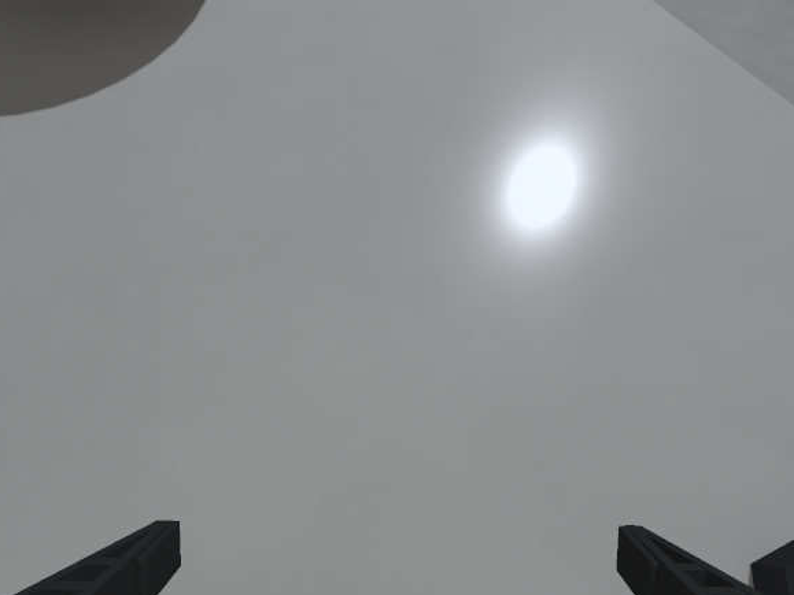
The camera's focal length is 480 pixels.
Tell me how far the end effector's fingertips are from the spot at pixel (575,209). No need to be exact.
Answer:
5 inches
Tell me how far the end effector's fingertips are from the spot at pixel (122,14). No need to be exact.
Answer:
10 inches
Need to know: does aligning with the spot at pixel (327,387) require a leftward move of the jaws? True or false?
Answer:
true
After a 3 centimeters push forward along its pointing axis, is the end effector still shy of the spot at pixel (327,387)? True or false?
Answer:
true
